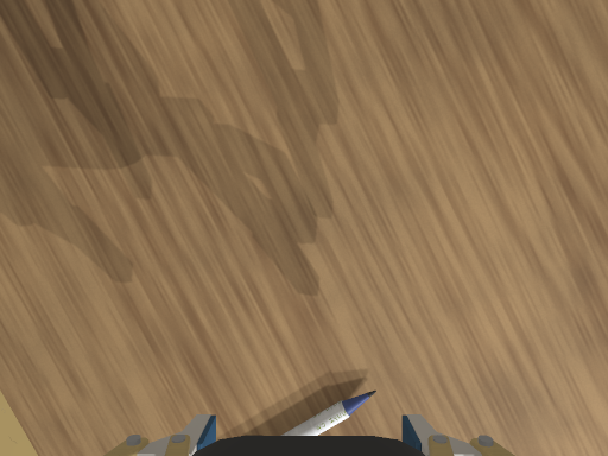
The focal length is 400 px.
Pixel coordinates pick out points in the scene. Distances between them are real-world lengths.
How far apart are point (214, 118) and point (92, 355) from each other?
0.446ft

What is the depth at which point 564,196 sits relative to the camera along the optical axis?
0.601 feet

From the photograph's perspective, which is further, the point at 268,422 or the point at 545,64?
the point at 268,422

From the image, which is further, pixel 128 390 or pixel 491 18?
pixel 128 390

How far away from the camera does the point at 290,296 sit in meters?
0.196

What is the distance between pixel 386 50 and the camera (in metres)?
0.182

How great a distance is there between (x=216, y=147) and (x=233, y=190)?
2.2cm

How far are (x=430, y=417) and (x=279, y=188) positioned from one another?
0.442 feet

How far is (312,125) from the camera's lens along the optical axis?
0.614ft

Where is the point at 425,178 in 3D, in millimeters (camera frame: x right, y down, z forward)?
(57, -23, 186)

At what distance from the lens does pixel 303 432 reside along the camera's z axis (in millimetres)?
194

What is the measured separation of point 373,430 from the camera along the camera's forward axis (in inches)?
7.88

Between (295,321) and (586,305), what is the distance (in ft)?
0.449

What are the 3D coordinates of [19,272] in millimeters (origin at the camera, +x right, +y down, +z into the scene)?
(-145, 23, 204)

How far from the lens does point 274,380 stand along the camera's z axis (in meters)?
0.201

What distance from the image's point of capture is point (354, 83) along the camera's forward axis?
0.184 meters
